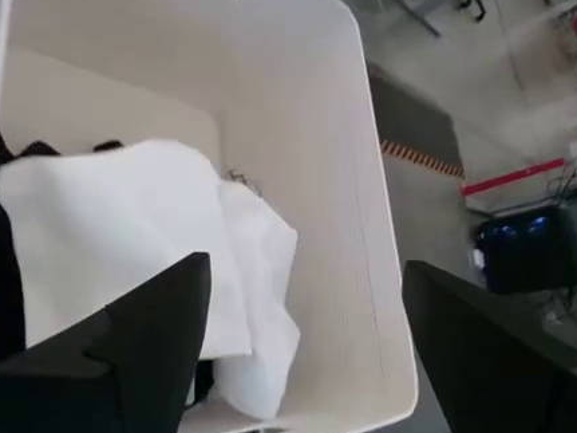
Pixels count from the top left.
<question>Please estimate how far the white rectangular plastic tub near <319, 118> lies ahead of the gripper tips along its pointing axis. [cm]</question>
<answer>34.8</answer>
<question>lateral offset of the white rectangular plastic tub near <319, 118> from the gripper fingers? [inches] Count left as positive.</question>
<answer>-1.9</answer>
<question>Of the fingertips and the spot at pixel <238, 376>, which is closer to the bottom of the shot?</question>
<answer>The spot at pixel <238, 376></answer>
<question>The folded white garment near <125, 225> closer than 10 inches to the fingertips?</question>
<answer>Yes</answer>
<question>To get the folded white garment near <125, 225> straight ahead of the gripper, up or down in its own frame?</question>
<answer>down</answer>
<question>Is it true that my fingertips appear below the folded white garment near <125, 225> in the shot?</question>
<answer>Yes</answer>
